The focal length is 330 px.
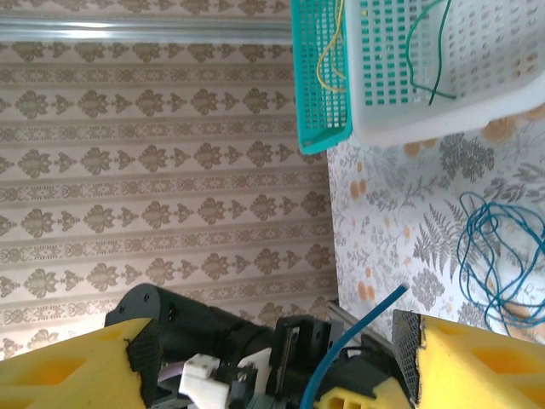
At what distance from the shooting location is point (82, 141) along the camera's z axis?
0.804 meters

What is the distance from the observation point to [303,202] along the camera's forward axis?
89.1cm

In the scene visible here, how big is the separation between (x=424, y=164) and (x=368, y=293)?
0.302 m

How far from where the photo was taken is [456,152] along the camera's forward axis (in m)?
0.381

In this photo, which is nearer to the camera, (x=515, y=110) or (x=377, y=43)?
(x=515, y=110)

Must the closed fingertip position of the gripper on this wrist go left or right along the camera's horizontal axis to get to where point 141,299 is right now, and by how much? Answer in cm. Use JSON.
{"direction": "left", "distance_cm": 10.3}

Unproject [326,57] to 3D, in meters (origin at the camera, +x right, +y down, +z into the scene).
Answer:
(0.100, -0.284, 0.641)

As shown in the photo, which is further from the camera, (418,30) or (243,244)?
(243,244)

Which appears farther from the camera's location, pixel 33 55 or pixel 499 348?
pixel 33 55

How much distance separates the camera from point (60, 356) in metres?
0.070

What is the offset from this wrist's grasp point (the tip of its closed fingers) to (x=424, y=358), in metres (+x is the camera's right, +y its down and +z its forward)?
(0.033, 0.000, -0.017)

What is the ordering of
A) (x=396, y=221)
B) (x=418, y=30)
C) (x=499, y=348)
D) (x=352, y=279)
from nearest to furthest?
1. (x=499, y=348)
2. (x=418, y=30)
3. (x=396, y=221)
4. (x=352, y=279)

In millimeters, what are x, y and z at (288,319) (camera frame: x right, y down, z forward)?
(10, 84, 242)

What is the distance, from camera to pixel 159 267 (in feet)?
2.697

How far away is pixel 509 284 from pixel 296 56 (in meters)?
0.522

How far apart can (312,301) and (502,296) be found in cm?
59.0

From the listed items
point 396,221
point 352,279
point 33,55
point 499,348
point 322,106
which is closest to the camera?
point 499,348

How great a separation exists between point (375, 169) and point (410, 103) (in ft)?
0.653

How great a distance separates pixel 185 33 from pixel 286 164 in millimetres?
417

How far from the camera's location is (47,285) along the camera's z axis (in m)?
0.778

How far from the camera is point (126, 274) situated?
0.808 metres

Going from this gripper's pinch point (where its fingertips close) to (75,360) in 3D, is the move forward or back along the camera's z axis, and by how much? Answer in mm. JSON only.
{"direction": "back", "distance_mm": 23}

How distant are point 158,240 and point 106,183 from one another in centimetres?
18.9

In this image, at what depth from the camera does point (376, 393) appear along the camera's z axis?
0.204 meters

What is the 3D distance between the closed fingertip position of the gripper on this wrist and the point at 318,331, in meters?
0.168

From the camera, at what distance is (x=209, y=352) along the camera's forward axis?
25.9cm

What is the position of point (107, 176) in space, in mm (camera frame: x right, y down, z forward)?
(-410, -67, 810)
